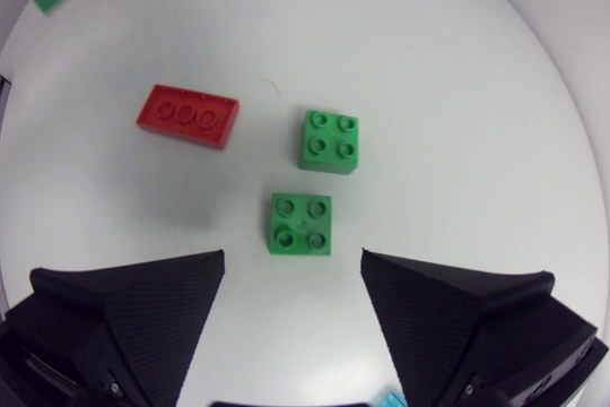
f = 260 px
object width the small green brick at (301, 222) = 1.2in.
range to the small green brick at (301, 222) = 5.1in.
